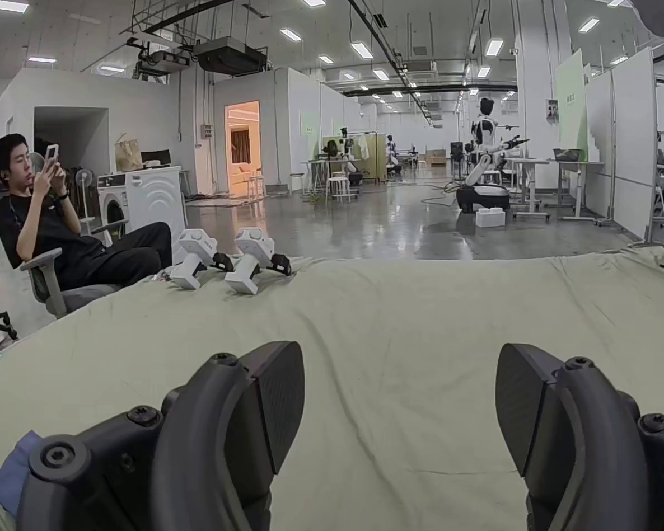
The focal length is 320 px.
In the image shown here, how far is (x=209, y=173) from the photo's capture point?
7143mm

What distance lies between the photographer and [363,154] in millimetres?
6841

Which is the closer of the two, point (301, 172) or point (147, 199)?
point (147, 199)

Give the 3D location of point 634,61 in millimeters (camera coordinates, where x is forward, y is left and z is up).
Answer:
(1460, -2611, 1733)

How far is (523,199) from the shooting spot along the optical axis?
362.8 cm

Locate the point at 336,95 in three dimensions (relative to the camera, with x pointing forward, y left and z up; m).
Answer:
(6.989, 0.017, 4.093)

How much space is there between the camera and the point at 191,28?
17.429ft

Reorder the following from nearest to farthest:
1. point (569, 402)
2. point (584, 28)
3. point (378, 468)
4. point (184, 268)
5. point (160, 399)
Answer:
point (569, 402), point (378, 468), point (160, 399), point (184, 268), point (584, 28)

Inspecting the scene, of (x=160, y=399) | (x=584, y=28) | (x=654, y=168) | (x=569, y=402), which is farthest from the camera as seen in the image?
(x=584, y=28)

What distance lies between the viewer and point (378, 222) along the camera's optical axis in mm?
3973

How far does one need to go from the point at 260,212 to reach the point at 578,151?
484.5 centimetres

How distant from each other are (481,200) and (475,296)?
11.134ft

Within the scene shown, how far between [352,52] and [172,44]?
14.037 feet

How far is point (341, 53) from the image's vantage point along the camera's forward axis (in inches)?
262.65

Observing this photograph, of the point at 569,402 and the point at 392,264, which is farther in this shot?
the point at 392,264

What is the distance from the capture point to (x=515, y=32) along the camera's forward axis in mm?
4111

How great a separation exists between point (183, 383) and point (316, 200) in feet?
18.030

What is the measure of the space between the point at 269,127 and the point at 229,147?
108.5 cm

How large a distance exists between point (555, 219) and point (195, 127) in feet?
23.888

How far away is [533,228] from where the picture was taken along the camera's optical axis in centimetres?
292.9

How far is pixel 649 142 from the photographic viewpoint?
1.553 metres

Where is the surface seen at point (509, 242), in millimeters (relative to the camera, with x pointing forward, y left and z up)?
(2646, -1649, 175)

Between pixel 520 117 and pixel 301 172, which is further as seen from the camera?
pixel 301 172
